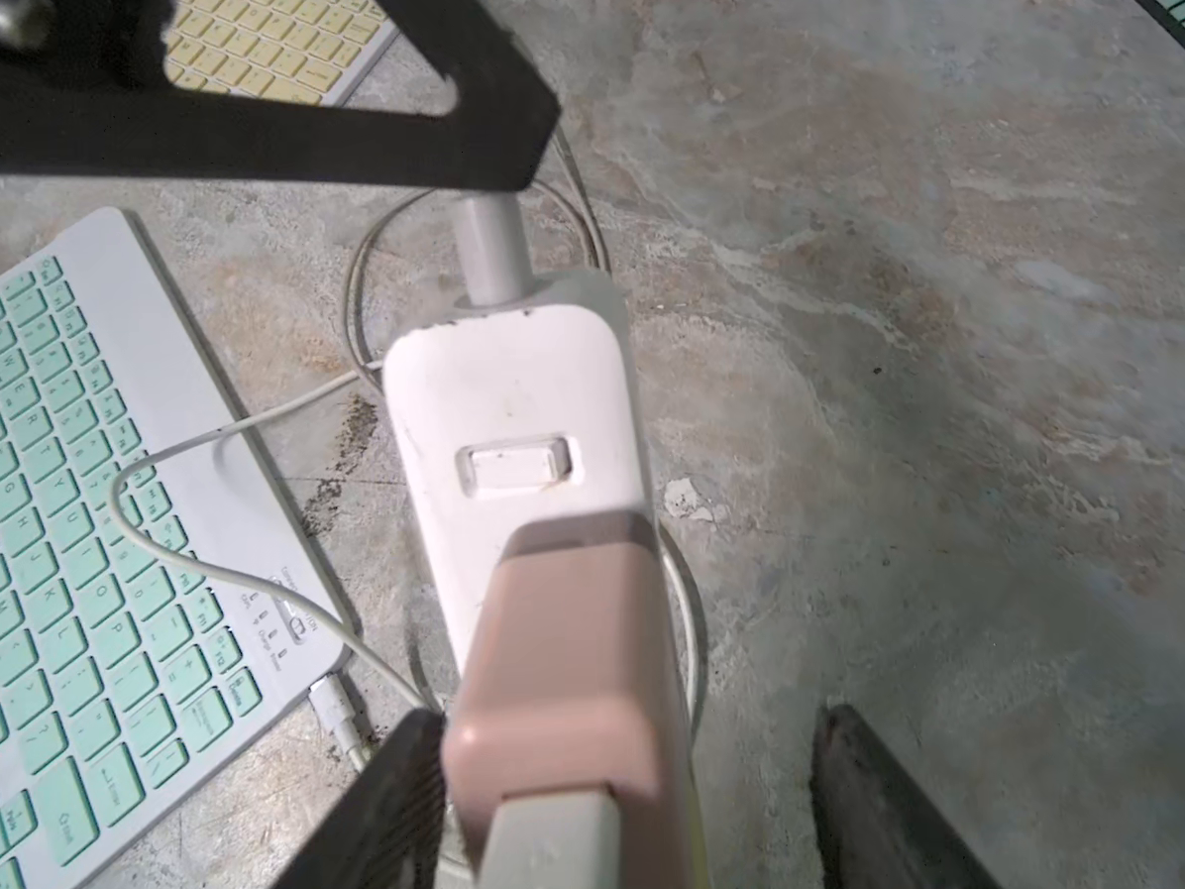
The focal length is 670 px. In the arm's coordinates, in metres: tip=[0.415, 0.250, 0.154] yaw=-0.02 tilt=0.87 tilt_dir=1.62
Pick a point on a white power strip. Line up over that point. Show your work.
White power strip: pixel (520, 392)
Where the gripper would land: (618, 745)
Gap right in the picture ≈ -0.014 m
Gap up in the picture ≈ 0.045 m
Picture right, in the arm's axes = (cos(yaw), sin(yaw)) = (cos(-0.02), sin(-0.02)) = (1.000, -0.020)
Picture up, in the arm's axes = (-sin(yaw), cos(yaw)) = (0.020, 1.000)
Move = gap right · picture right + gap up · picture up = -0.014 · (1.000, -0.020) + 0.045 · (0.020, 1.000) = (-0.013, 0.045) m
New position = tip + move = (0.415, 0.250) + (-0.013, 0.045) = (0.402, 0.295) m
Length of the move = √((-0.013)² + 0.045²) = 0.047 m
Lined up already (within 0.02 m)? 0.047 ≥ 0.02, so no
